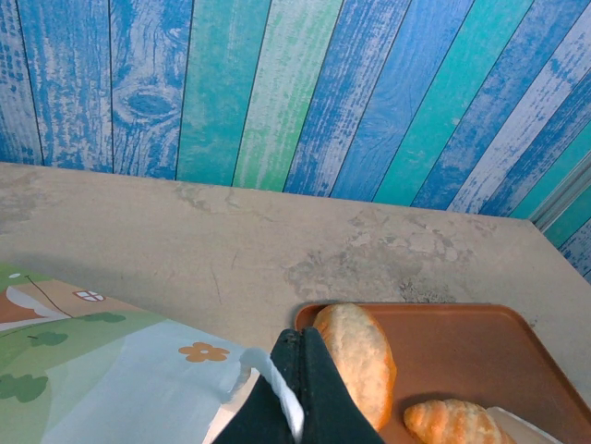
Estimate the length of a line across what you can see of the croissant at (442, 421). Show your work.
Real span: about 9.0 cm
Opposite edges: (404, 421), (494, 421)
Apparent span = 494 - 404 = 90 px
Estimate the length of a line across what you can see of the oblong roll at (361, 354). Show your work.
Real span: about 12.1 cm
Opposite edges: (335, 304), (391, 409)
Apparent span = sqrt((391 - 335)^2 + (409 - 304)^2) = 119 px
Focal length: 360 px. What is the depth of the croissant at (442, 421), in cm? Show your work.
Distance from the camera = focal length * real span / apparent span = 360 * 9.0 / 90 = 36.0 cm
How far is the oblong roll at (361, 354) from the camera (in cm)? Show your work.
Distance from the camera = focal length * real span / apparent span = 360 * 12.1 / 119 = 36.6 cm
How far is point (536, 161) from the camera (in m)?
0.755
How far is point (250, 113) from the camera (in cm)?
55.7
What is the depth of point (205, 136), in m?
0.565
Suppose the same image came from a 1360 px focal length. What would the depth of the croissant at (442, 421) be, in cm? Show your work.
Distance from the camera = focal length * real span / apparent span = 1360 * 9.0 / 90 = 136.0 cm
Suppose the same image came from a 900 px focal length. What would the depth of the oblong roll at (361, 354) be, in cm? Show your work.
Distance from the camera = focal length * real span / apparent span = 900 * 12.1 / 119 = 91.5 cm
